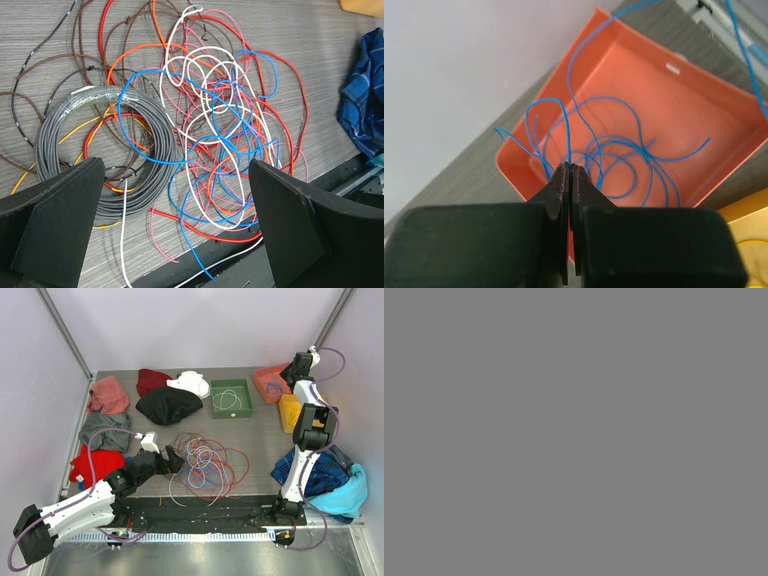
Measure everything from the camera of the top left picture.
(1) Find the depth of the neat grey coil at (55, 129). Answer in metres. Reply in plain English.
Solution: The depth is 0.192 metres.
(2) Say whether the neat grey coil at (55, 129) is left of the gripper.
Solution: Yep.
